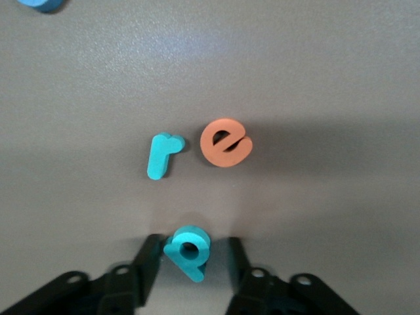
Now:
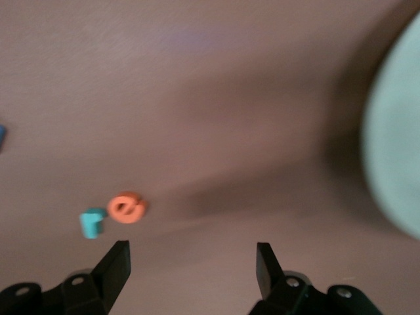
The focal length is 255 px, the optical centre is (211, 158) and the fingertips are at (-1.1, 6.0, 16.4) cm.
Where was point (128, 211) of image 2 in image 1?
[229, 146]
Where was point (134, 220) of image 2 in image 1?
[230, 162]
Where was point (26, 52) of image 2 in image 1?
out of view
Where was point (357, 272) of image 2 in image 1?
out of view
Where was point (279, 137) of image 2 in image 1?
out of view
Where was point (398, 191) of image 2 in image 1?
out of view
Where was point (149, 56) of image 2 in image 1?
out of view
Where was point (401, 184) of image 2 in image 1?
out of view
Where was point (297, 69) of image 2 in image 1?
out of view
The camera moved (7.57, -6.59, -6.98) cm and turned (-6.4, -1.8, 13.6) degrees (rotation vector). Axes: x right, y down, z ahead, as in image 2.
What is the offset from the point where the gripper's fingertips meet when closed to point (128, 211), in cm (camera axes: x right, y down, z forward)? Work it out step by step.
In image 1: (229, 146)
Lens distortion: small
With the camera's turn undone = (229, 146) rotated by (6.4, 1.8, -13.6) degrees = (230, 112)
Shift in x = 230 − 128 = 102 px
Pixels from centre = 230 − 211 = 19 px
Depth = (focal length × move right − pixels from centre × move ahead) / shift = (255 × 7.57 − 19 × (-6.98)) / 102 = (1930.35 − (-132.62)) / 102 = 2062.97 / 102 = 20.2 cm
Right of the camera = (x − centre x) × depth / focal length = (128 − 211) × 20.2 / 255 = -6.6 cm
Down from the camera = (y − centre y) × depth / focal length = (211 − 158) × 20.2 / 255 = 4.2 cm
Offset = (right, down, depth) − fingertips = (-6.6, 4.2, 20.2) − (-1.1, 6.0, 16.4) = (-5.5, -1.8, 3.8) cm
Between the fingers? no
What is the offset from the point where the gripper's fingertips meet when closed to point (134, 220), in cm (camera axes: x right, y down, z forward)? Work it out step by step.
In image 1: (230, 162)
Lens distortion: small
With the camera's turn undone = (230, 162) rotated by (6.4, 1.8, -13.6) degrees = (235, 128)
Shift in x = 235 − 134 = 101 px
Pixels from centre = 235 − 211 = 24 px
Depth = (focal length × move right − pixels from centre × move ahead) / shift = (255 × 7.57 − 24 × (-6.98)) / 101 = (1930.35 − (-167.52)) / 101 = 2097.87 / 101 = 20.8 cm
Right of the camera = (x − centre x) × depth / focal length = (134 − 211) × 20.8 / 255 = -6.3 cm
Down from the camera = (y − centre y) × depth / focal length = (220 − 158) × 20.8 / 255 = 5.1 cm
Offset = (right, down, depth) − fingertips = (-6.3, 5.1, 20.8) − (-1.1, 6.0, 16.4) = (-5.2, -0.9, 4.4) cm
Between the fingers? no
